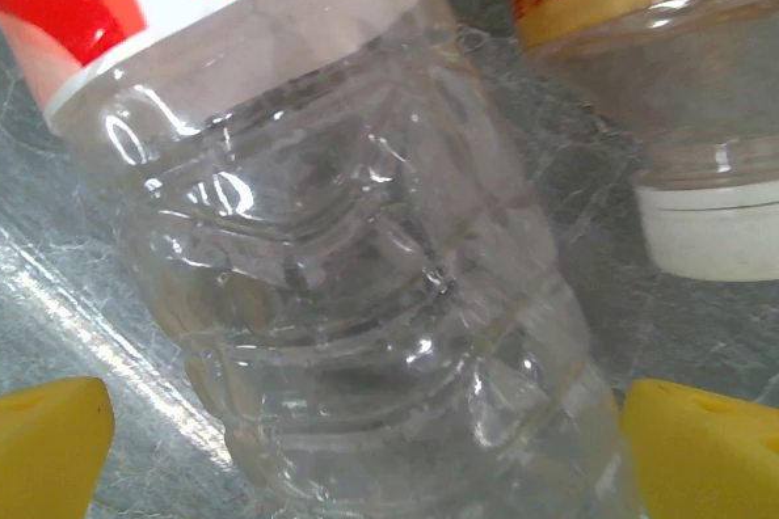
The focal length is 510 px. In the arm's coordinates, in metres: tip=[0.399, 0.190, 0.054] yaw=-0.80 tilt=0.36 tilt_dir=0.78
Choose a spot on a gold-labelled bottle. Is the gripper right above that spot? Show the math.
Gold-labelled bottle: pixel (674, 71)
Where the gripper would land: (366, 365)
Gap right in the picture ≈ 0.046 m
Gap up in the picture ≈ 0.057 m
Picture right, in the arm's axes = (cos(yaw), sin(yaw)) = (cos(-0.80), sin(-0.80)) = (0.697, -0.717)
Picture up, in the arm's axes = (-sin(yaw), cos(yaw)) = (0.717, 0.697)
Move = gap right * picture right + gap up * picture up = 0.046 * (0.697, -0.717) + 0.057 * (0.717, 0.697) = (0.073, 0.007) m
Goal = tip + move = (0.399, 0.190) + (0.073, 0.007) = (0.472, 0.197) m
Length of the move = sqrt(0.073^2 + 0.007^2) = 0.073 m
Lined up (within 0.02 m)? 0.073 >= 0.02, so no
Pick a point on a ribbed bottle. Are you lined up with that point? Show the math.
Ribbed bottle: pixel (373, 294)
Where the gripper would land: (366, 365)
Gap right in the picture ≈ 0.002 m
Gap up in the picture ≈ 0.016 m
Picture right, in the arm's axes = (cos(yaw), sin(yaw)) = (cos(-0.80), sin(-0.80)) = (0.697, -0.717)
Picture up, in the arm's axes = (-sin(yaw), cos(yaw)) = (0.717, 0.697)
Move = gap right * picture right + gap up * picture up = 0.002 * (0.697, -0.717) + 0.016 * (0.717, 0.697) = (0.013, 0.010) m
Goal = tip + move = (0.399, 0.190) + (0.013, 0.010) = (0.412, 0.200) m
Length of the move = sqrt(0.013^2 + 0.010^2) = 0.016 m
Lined up (within 0.02 m)? 0.016 < 0.02, so yes
